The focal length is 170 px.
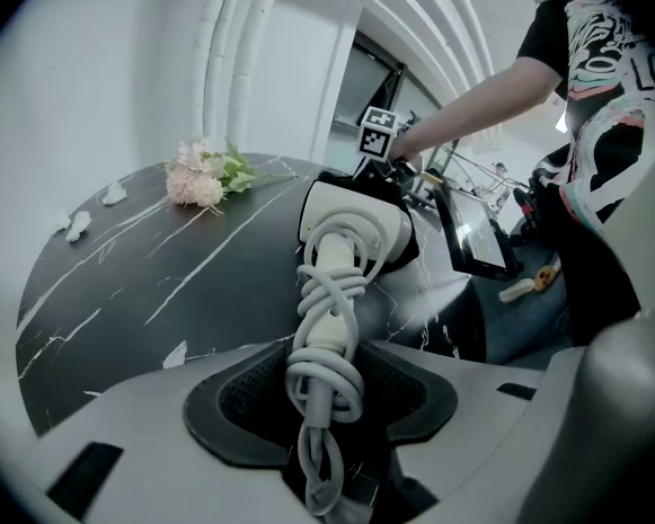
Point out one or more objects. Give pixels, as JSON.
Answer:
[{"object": "white cord", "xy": [326, 332]}]

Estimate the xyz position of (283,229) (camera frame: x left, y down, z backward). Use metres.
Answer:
(0.058, -0.043, -0.219)

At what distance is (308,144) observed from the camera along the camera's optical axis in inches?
39.03

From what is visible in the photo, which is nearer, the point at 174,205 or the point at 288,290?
the point at 288,290

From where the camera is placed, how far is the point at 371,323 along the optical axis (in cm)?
14.7

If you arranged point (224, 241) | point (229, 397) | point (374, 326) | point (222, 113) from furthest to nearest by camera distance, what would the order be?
point (222, 113)
point (224, 241)
point (374, 326)
point (229, 397)

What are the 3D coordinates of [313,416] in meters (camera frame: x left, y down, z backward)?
(0.006, 0.086, -0.076)

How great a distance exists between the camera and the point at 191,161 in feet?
0.578

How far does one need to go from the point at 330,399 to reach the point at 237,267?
13.6 cm

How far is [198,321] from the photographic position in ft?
0.348

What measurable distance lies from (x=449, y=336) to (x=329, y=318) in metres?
0.145

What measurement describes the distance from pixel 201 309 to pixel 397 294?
19.0 centimetres

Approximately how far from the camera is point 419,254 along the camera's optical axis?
10.33 inches

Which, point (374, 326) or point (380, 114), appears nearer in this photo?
point (374, 326)

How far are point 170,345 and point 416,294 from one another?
0.239 metres

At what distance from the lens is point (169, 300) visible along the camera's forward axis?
0.354 feet

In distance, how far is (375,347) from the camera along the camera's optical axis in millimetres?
96

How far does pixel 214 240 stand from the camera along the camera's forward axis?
171 millimetres
